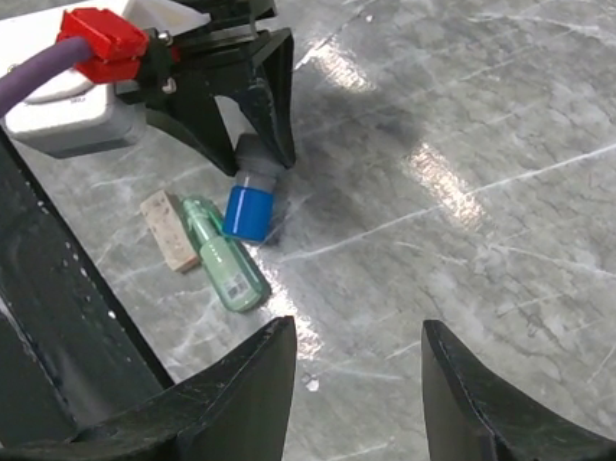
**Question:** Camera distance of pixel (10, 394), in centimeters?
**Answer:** 40.8 centimeters

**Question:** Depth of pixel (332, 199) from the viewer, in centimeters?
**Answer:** 37.0 centimeters

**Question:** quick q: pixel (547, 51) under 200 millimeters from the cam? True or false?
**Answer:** False

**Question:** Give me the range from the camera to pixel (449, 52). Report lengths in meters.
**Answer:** 0.365 meters

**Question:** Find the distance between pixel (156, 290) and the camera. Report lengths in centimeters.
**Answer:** 39.5 centimeters

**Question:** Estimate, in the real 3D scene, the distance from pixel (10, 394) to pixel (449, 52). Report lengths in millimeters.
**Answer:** 376 millimeters

